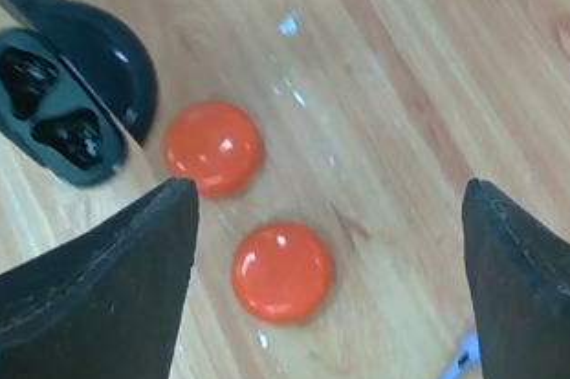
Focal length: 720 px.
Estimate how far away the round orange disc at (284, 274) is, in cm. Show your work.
Real size ≈ 4.8 cm
Edge pixels: (284, 222), (284, 323)
Size in pixels = 323 − 222 = 101 px
Distance from the camera = focal length × real size ÷ size in pixels = 720 × 4.8 ÷ 101 = 34.2 cm
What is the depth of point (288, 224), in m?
0.35
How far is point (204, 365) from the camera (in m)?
0.35
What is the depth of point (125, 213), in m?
0.12
